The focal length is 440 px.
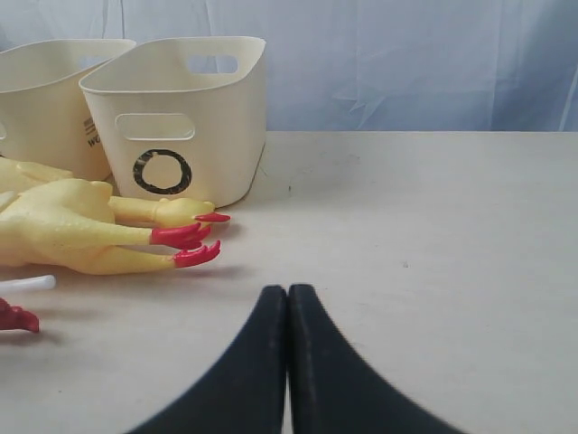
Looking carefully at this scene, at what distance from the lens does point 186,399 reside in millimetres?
68

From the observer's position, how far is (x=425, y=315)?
1.209 ft

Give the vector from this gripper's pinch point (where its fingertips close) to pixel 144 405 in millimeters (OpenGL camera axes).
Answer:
(-99, -113, -193)

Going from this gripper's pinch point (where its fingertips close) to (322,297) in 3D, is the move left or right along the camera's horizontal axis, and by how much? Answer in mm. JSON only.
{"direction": "right", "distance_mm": 32}

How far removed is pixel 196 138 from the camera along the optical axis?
0.460 meters

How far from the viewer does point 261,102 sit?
0.581 meters

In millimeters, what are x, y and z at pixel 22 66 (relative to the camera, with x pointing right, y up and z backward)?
(-378, 188, -641)

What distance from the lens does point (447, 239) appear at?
1.486ft

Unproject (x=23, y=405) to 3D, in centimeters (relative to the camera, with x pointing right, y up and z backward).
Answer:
(-18.7, -14.7, -31.9)

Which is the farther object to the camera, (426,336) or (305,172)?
(305,172)

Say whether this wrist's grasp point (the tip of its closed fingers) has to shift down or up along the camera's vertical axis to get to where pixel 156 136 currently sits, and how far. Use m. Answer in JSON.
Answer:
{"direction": "up", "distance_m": 0.097}

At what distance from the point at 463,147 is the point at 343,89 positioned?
0.253 metres

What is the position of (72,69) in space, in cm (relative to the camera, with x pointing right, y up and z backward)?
(-33.0, 19.8, -69.2)

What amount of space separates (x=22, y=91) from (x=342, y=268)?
14.42 inches

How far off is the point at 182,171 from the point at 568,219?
411mm

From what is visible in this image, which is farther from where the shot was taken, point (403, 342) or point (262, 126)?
point (262, 126)

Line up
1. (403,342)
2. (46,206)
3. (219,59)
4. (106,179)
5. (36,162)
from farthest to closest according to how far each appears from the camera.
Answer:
(219,59)
(106,179)
(36,162)
(46,206)
(403,342)

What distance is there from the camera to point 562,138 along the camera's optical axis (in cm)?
63.2

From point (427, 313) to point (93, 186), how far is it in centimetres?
32.0

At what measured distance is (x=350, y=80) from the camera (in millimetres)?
782

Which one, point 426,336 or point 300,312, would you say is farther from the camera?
point 426,336

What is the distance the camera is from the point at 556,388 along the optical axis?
0.306m

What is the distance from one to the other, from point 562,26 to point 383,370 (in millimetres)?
625

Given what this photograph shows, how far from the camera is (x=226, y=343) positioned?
13.97 inches

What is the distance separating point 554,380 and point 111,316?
0.346m

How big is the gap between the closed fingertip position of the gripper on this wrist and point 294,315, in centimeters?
2.4

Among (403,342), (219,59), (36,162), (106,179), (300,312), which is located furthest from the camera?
(219,59)
